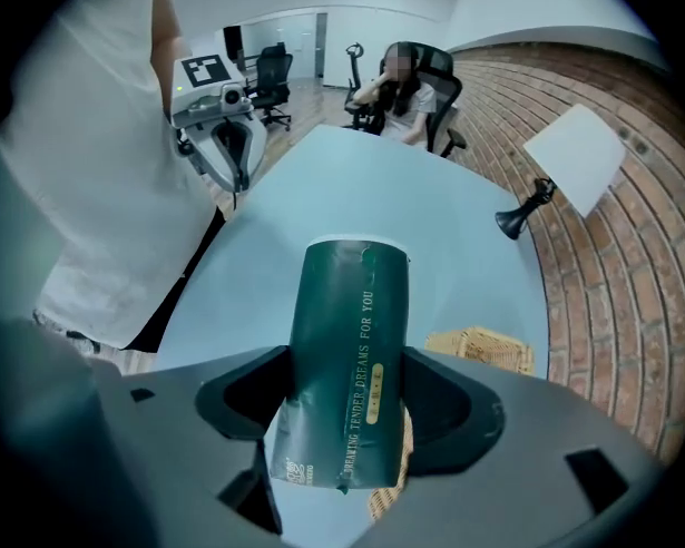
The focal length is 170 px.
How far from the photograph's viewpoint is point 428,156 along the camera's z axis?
0.450m

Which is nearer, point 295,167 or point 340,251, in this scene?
point 340,251

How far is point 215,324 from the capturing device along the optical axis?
22.9cm

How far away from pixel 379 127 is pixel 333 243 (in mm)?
1267

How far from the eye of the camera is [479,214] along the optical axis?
36.6cm

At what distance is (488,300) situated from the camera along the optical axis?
276mm

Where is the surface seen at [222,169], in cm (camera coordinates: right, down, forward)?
(-12.5, -10.7, 13.7)

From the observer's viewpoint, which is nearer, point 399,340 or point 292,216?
point 399,340

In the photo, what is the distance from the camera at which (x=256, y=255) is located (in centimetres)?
27.9

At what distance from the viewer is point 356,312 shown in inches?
3.31

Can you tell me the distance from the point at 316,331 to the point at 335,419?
0.155 ft

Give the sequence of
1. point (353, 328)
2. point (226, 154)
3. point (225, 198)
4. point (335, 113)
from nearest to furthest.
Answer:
point (353, 328), point (226, 154), point (225, 198), point (335, 113)

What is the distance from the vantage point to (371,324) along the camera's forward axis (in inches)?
3.25

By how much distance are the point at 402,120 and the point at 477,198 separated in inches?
29.69

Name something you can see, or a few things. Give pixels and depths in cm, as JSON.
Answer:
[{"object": "dark green packet", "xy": [351, 345], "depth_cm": 7.9}]

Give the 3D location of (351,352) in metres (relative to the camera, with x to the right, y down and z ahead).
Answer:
(0.004, 0.038, 0.079)

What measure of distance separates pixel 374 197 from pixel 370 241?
0.301 meters

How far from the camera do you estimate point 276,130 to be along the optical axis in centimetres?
177.2
